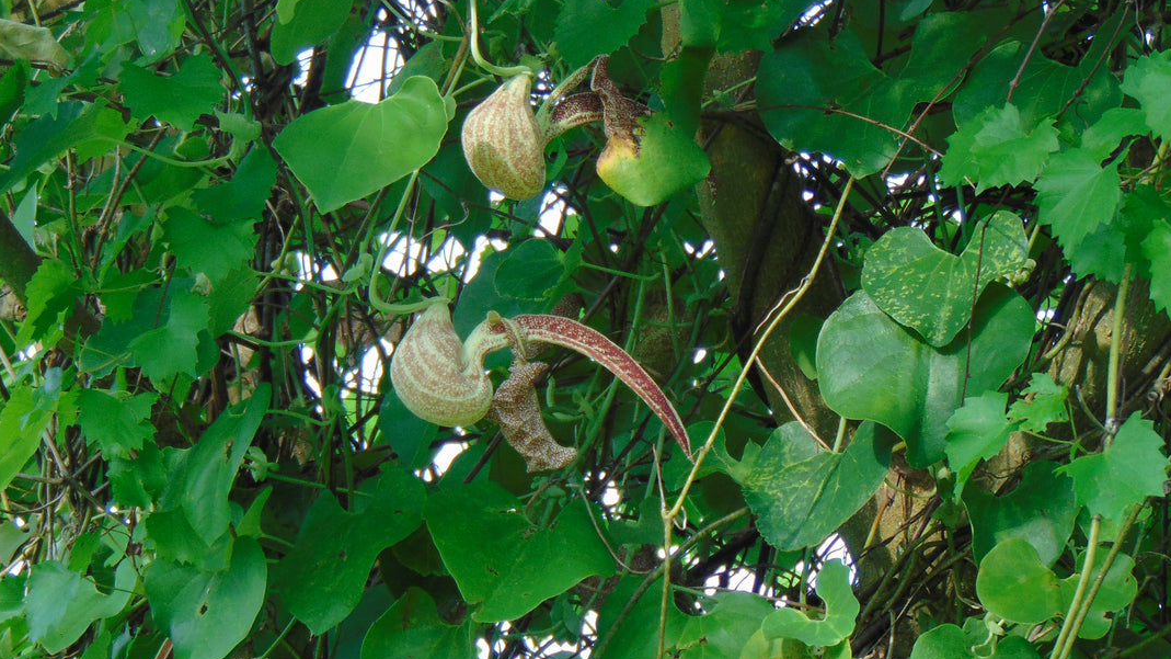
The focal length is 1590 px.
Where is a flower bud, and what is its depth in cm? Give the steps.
Position in the image: (505, 140)
Opposite edges: (501, 86), (511, 197)
Size in pixels = √((511 - 501)² + (197 - 86)²) = 111 px
Real size ≈ 4.8 cm
Distance = focal length × real size / size in pixels = 1590 × 4.8 / 111 = 68.8 cm
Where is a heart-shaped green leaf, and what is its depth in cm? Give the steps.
Position in the image: (917, 365)
Opposite edges: (819, 385), (1026, 347)
Size in pixels = √((1026 - 819)² + (385 - 347)²) = 210 px
Real size ≈ 8.9 cm
Distance = focal length × real size / size in pixels = 1590 × 8.9 / 210 = 67.4 cm
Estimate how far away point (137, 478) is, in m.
0.790
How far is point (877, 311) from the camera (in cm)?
68.8
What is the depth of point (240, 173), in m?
0.762
